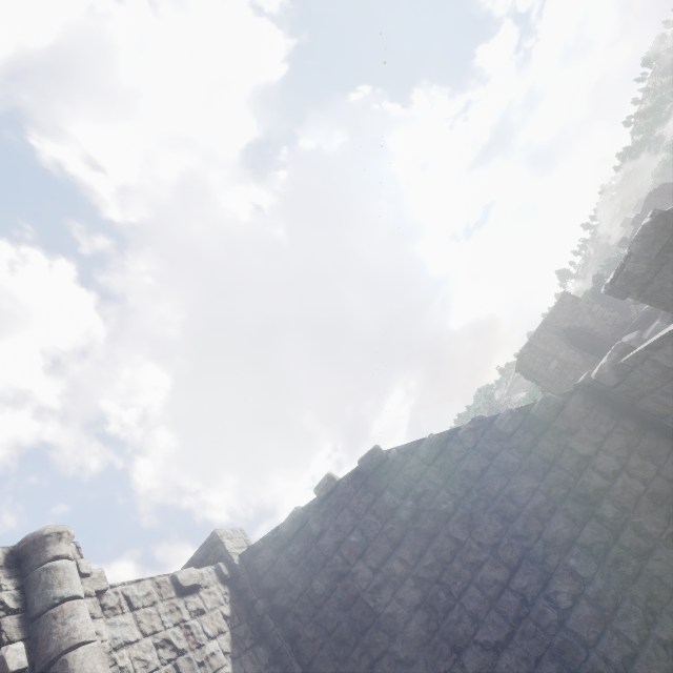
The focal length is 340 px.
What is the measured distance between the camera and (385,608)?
6969 millimetres

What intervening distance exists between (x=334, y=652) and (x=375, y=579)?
1.56 m

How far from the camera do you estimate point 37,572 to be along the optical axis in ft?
14.8

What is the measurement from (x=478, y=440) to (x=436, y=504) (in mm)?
1762

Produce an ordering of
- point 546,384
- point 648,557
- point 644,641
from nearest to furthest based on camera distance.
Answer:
1. point 644,641
2. point 648,557
3. point 546,384

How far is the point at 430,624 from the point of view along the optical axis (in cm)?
662

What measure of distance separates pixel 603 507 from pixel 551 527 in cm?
106

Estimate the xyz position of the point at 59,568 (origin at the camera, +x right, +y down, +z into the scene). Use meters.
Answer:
(-3.82, 3.20, 4.64)

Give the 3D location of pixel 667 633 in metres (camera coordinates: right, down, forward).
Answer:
(5.51, 4.95, 5.61)

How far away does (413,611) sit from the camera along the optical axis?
6797 mm

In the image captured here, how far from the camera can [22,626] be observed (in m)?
4.04

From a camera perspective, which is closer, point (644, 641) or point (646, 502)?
point (644, 641)

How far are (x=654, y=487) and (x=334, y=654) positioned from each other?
7.19 m

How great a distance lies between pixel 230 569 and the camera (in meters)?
8.10

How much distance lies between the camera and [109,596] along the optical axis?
18.0 ft

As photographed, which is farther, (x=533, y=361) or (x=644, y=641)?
(x=533, y=361)

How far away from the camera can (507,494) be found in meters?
7.23

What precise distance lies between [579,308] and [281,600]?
2684 cm

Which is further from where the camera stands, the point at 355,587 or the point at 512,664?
the point at 355,587

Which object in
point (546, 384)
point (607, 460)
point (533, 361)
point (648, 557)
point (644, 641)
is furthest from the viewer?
point (546, 384)

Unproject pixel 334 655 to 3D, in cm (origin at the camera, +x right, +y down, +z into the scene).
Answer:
(-3, 653, 688)

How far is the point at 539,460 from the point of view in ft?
24.1

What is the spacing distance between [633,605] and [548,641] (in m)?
1.61
